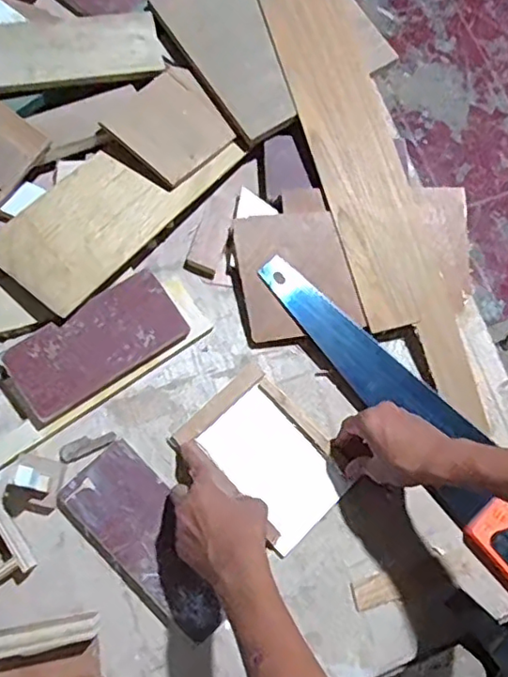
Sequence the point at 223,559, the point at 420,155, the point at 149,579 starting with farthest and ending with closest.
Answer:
1. the point at 420,155
2. the point at 149,579
3. the point at 223,559

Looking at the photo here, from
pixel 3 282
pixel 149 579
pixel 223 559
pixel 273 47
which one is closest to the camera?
pixel 223 559

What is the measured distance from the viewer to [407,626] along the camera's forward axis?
2.120ft

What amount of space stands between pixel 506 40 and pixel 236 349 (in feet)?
4.724

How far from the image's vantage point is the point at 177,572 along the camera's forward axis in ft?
2.055

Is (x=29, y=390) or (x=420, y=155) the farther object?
(x=420, y=155)

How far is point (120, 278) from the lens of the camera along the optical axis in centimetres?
70.7

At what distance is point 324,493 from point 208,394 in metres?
0.179

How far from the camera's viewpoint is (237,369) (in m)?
0.710

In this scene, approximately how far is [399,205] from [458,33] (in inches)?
46.99

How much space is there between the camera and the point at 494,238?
56.36 inches

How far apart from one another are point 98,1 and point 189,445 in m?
0.620

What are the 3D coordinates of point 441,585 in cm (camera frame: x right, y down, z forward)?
(21.9, 28.8, 66.7)

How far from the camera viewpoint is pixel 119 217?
71.2 cm

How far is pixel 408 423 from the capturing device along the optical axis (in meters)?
0.593

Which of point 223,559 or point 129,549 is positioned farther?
point 129,549

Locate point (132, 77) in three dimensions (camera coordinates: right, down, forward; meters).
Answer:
(-0.156, -0.337, 0.767)

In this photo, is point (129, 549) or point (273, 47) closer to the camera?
point (129, 549)

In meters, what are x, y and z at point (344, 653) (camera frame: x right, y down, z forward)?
(0.099, 0.345, 0.630)

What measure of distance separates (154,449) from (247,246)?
266 mm

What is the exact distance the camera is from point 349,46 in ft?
2.524

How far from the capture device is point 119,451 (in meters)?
0.649

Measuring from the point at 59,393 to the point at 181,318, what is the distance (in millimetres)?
159
